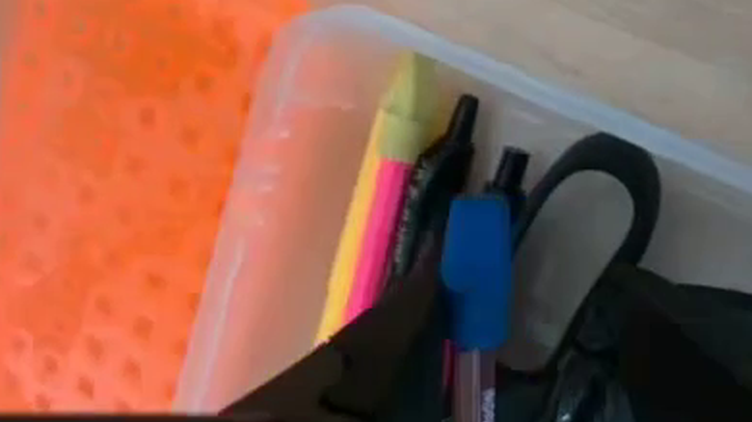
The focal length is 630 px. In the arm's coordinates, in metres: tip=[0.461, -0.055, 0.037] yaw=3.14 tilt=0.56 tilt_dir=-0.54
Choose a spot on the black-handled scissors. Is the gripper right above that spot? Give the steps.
Black-handled scissors: at (590, 207)
Going straight down, the gripper lands at: (528, 286)
Gap right in the image ≈ 0.001 m
Gap up in the image ≈ 0.011 m
Image right, in the arm's axes = (cos(yaw), sin(yaw)) = (cos(3.14), sin(3.14)) = (-1.000, 0.002)
Image up, in the arm's axes = (-sin(yaw), cos(yaw)) = (-0.002, -1.000)
Move = gap right × image right + gap up × image up = 0.001 × (-1.000, 0.002) + 0.011 × (-0.002, -1.000) = (-0.001, -0.011) m
New position = tip + move = (0.461, -0.055) + (-0.001, -0.011) = (0.460, -0.066) m
Distance to move = √((-0.001)² + (-0.011)²) = 0.011 m
Lined up (within 0.02 m)? 0.011 < 0.02, so yes
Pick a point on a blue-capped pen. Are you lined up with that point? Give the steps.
Blue-capped pen: at (473, 274)
Going straight down, the gripper lands at: (528, 286)
Gap right in the image ≈ -0.002 m
Gap up in the image ≈ 0.006 m
Image right, in the arm's axes = (cos(yaw), sin(yaw)) = (cos(3.14), sin(3.14)) = (-1.000, 0.002)
Image up, in the arm's axes = (-sin(yaw), cos(yaw)) = (-0.002, -1.000)
Move = gap right × image right + gap up × image up = -0.002 × (-1.000, 0.002) + 0.006 × (-0.002, -1.000) = (0.002, -0.006) m
New position = tip + move = (0.461, -0.055) + (0.002, -0.006) = (0.463, -0.061) m
Distance to move = √(0.002² + (-0.006)²) = 0.006 m
Lined up (within 0.02 m)? 0.006 < 0.02, so yes
